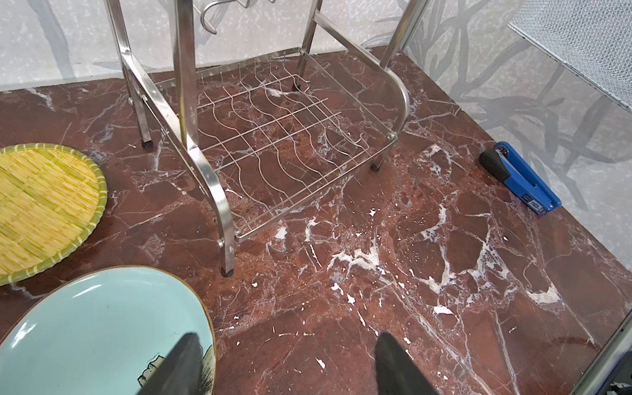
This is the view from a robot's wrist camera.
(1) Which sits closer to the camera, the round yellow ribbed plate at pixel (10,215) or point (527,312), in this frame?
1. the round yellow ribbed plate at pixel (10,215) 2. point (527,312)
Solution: 1.
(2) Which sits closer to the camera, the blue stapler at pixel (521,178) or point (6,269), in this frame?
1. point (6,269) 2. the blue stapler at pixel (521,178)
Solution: 1.
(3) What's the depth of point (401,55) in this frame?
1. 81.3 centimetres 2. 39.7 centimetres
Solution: 1.
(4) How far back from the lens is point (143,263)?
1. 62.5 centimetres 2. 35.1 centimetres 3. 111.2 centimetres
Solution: 2.
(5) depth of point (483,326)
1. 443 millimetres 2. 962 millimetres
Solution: 1.
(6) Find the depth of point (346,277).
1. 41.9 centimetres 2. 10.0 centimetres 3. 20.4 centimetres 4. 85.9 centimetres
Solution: 1.
